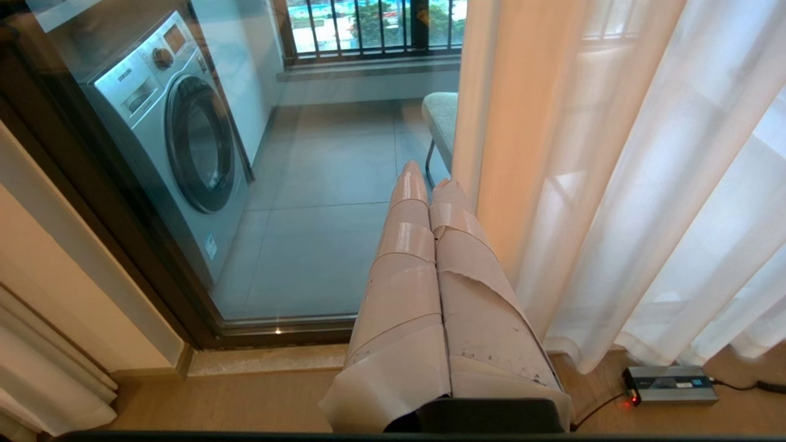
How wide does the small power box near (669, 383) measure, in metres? Close to 0.103 metres.
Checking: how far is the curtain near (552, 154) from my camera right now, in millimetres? 660 millimetres from the camera.
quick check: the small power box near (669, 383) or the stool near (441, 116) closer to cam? That would be the stool.
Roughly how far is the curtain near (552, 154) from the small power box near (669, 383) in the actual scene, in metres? Somewhere around 0.950 metres.
